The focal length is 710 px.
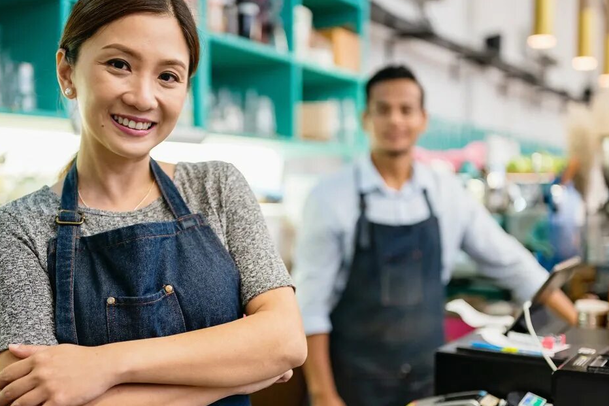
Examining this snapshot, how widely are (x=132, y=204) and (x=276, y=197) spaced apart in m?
2.37

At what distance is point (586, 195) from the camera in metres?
5.18

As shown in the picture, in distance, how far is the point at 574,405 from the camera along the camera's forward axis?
1.22 m

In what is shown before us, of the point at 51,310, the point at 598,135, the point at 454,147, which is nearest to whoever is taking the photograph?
the point at 51,310

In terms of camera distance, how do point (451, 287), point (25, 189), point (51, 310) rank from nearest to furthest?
point (51, 310), point (25, 189), point (451, 287)

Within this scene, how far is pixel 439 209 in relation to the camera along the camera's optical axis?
8.19 ft

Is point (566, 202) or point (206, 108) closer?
point (206, 108)

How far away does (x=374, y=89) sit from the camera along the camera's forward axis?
8.19 feet

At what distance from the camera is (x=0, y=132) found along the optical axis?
2460mm

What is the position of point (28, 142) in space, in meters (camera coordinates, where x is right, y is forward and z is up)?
(-1.01, 2.56, 0.22)

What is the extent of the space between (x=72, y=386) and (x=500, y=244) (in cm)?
182

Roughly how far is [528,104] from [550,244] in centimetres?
769

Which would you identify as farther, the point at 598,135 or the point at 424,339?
the point at 598,135

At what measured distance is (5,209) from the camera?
1173 millimetres

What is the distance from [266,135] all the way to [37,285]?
221cm

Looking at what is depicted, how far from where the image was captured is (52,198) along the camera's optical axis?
47.9 inches

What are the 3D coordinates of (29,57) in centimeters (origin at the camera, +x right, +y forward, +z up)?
(-91, 231, 48)

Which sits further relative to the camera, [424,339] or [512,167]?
[512,167]

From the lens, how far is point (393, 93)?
2.43m

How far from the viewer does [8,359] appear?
3.49 ft

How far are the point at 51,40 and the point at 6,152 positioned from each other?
466mm

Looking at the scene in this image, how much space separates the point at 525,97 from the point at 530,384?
975 centimetres

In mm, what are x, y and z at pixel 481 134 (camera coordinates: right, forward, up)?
(1982, 8132, 768)
